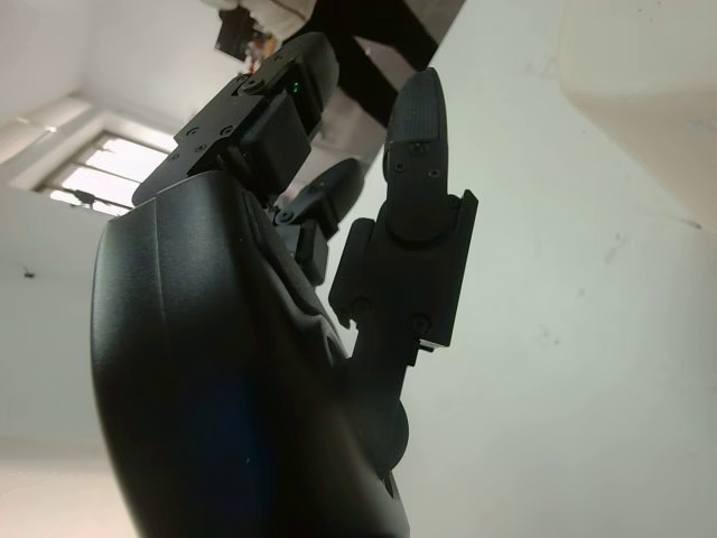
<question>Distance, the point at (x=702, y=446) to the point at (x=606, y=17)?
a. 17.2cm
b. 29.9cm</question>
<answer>a</answer>
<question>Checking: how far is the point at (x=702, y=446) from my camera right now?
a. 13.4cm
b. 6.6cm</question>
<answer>a</answer>
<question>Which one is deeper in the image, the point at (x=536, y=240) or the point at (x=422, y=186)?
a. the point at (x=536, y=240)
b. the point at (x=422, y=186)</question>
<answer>a</answer>
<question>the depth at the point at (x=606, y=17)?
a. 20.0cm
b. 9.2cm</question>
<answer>b</answer>
